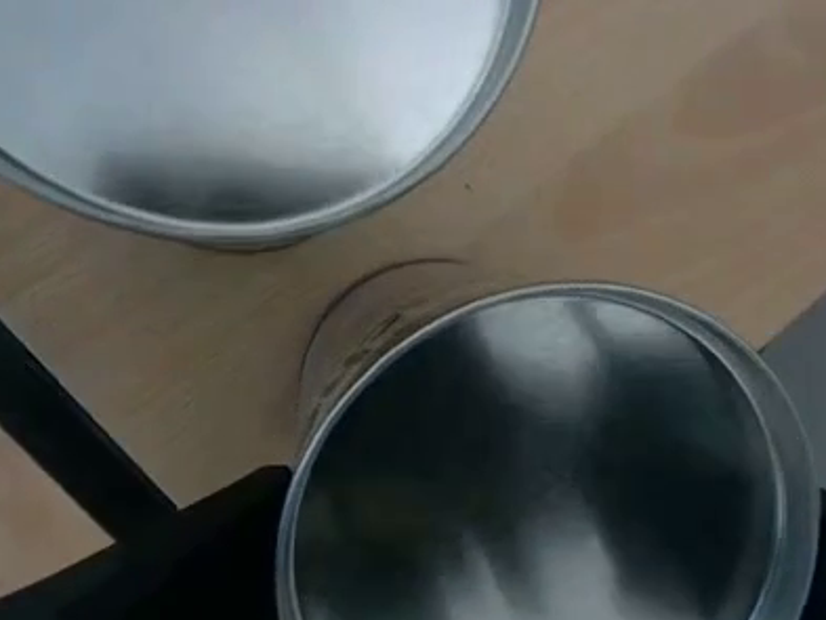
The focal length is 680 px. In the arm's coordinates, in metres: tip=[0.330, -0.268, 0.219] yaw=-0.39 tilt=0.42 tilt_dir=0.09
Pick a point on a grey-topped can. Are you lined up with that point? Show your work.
Grey-topped can: at (547, 505)
Where the gripper would land: (529, 503)
Offset right in the picture ≈ -0.002 m
Offset up in the picture ≈ 0.003 m
Picture right, in the arm's axes = (cos(yaw), sin(yaw)) = (cos(-0.39), sin(-0.39)) = (0.925, -0.380)
Picture up, in the arm's axes = (-sin(yaw), cos(yaw)) = (0.380, 0.925)
Move = offset right × picture right + offset up × picture up = -0.002 × (0.925, -0.380) + 0.003 × (0.380, 0.925) = (-0.001, 0.004) m
New position = tip + move = (0.330, -0.268) + (-0.001, 0.004) = (0.329, -0.264) m
Distance to move = √((-0.001)² + 0.004²) = 0.004 m
Lined up (within 0.02 m)? 0.004 < 0.02, so yes
